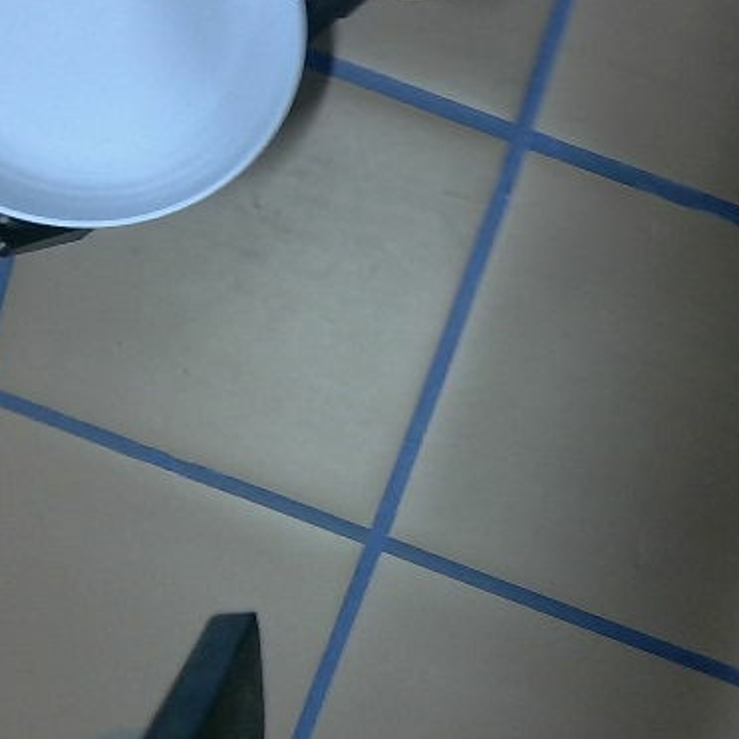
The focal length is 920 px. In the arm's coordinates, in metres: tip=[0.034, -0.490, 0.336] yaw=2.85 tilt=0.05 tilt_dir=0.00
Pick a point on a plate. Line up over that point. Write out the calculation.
Plate: pixel (70, 40)
Spot straight below the gripper: (527, 321)
Error right in the picture ≈ -0.230 m
Error up in the picture ≈ 0.151 m
Picture right, in the arm's axes = (cos(yaw), sin(yaw)) = (cos(2.85), sin(2.85)) = (-0.958, 0.287)
Picture up, in the arm's axes = (-sin(yaw), cos(yaw)) = (-0.287, -0.958)
Move = error right × picture right + error up × picture up = -0.230 × (-0.958, 0.287) + 0.151 × (-0.287, -0.958) = (0.177, -0.211) m
New position = tip + move = (0.034, -0.490) + (0.177, -0.211) = (0.211, -0.701) m
Distance to move = √(0.177² + (-0.211)²) = 0.275 m
Lined up before the move (within 0.02 m)? 0.275 ≥ 0.02, so no
